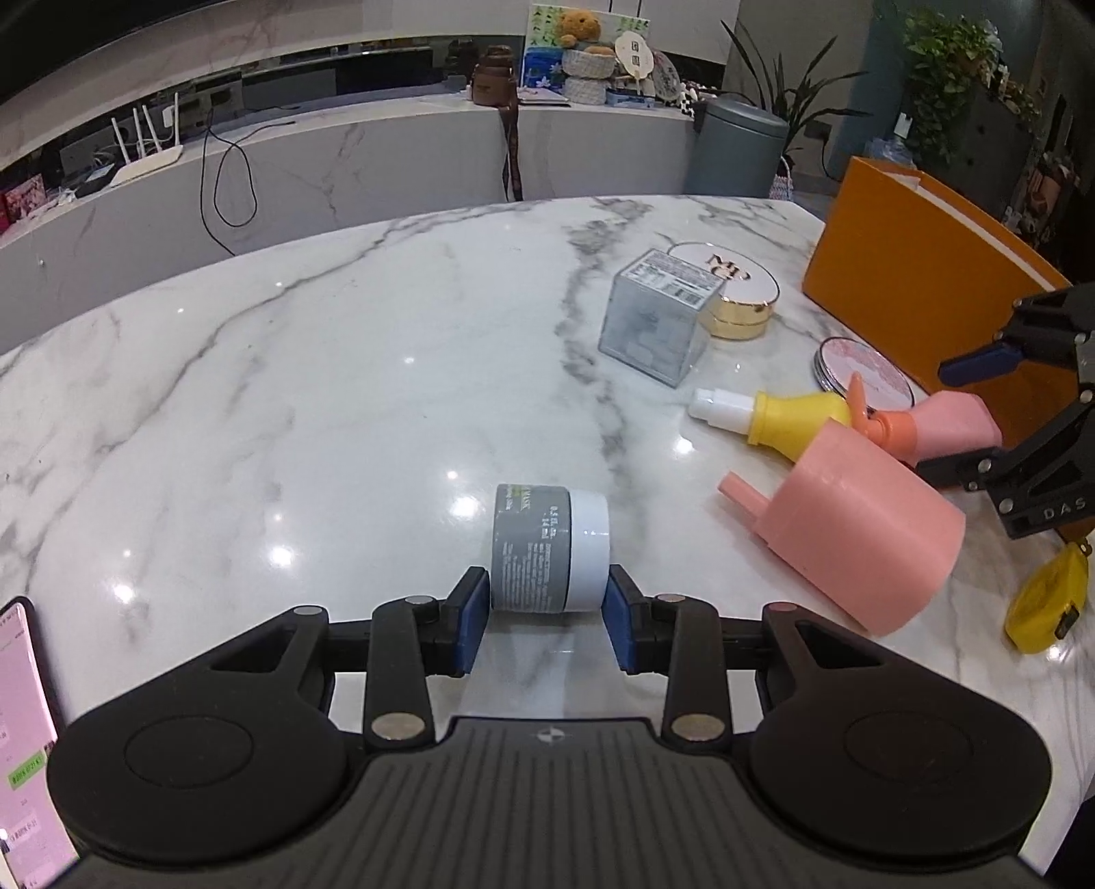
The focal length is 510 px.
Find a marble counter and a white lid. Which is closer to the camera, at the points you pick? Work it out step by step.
Marble counter: at (341, 171), depth ≈ 99.6 cm
White lid: at (588, 552), depth ≈ 14.0 cm
Compare the depths: 14.0 < 99.6
Closer: white lid
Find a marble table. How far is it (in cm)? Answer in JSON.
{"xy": [341, 382], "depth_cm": 23.0}
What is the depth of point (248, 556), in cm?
16.7
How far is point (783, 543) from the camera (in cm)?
17.2
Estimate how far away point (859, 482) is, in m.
0.153
